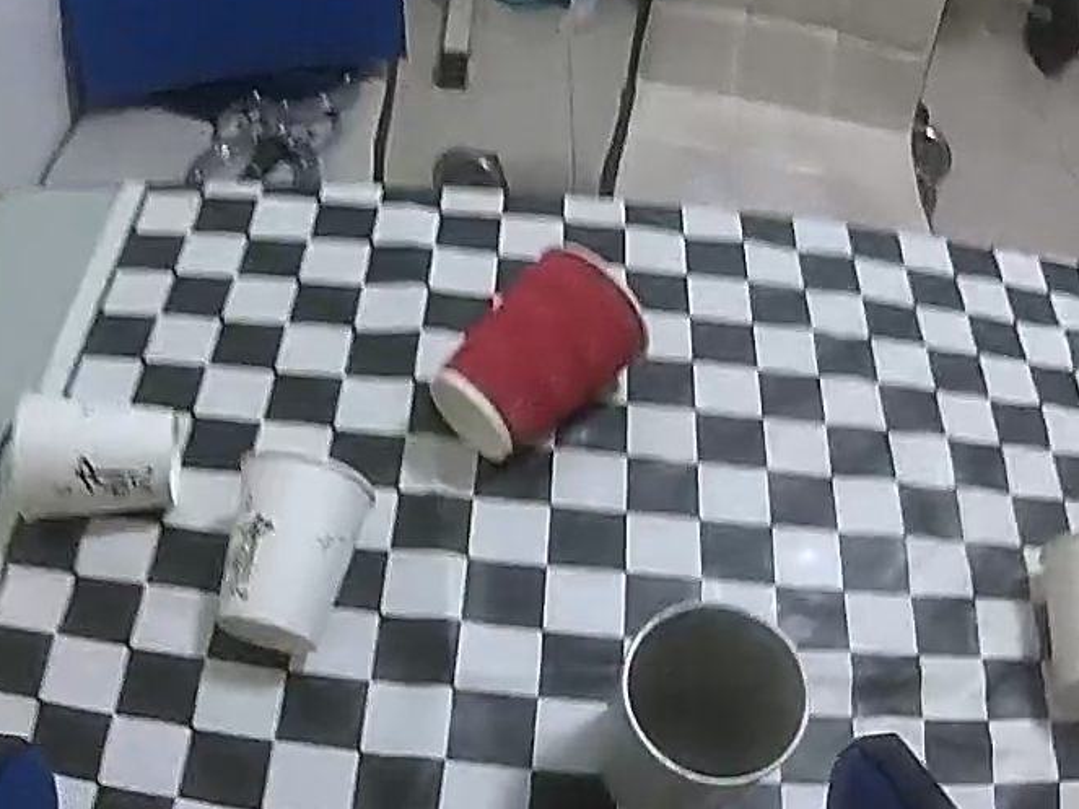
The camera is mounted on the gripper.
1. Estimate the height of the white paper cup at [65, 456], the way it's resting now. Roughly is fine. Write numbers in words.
seven centimetres
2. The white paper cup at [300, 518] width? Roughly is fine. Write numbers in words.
six centimetres
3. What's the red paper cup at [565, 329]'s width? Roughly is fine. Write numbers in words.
eight centimetres
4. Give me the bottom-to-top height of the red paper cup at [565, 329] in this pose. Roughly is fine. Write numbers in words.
eight centimetres
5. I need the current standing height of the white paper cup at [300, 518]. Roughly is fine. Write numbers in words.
seven centimetres
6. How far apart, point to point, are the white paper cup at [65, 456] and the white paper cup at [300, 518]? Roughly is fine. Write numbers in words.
fourteen centimetres
